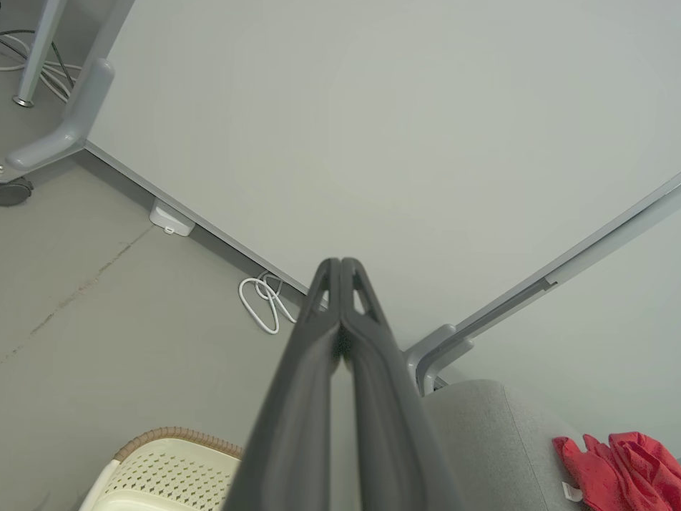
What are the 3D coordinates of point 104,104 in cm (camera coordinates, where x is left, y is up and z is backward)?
(46.3, 29.7, -67.4)

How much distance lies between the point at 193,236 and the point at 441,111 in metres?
0.633

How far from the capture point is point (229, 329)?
0.763 m

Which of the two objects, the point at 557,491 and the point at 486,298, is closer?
the point at 557,491

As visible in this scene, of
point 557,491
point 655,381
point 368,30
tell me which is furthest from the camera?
point 655,381

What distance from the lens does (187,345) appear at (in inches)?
26.47

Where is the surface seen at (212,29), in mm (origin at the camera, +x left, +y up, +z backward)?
(222, 393, -593)

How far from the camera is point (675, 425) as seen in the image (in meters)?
1.113

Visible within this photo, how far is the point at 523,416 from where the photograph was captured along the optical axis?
61.5 centimetres

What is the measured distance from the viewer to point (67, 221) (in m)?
0.662

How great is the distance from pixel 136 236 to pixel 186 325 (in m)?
0.227

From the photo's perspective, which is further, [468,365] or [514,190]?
[468,365]

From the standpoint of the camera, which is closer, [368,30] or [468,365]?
[368,30]

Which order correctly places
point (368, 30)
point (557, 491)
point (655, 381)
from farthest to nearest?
point (655, 381), point (368, 30), point (557, 491)

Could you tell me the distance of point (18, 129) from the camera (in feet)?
2.330

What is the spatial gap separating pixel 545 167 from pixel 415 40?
0.362 metres

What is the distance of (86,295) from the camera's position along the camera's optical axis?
0.601 m

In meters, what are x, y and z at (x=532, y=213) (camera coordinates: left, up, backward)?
(-0.421, 0.092, -0.748)

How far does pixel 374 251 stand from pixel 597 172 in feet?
1.621

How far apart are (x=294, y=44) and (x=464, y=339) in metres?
0.831

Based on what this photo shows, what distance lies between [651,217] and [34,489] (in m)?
1.152

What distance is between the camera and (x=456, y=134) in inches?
26.19

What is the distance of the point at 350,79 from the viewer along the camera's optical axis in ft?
2.045
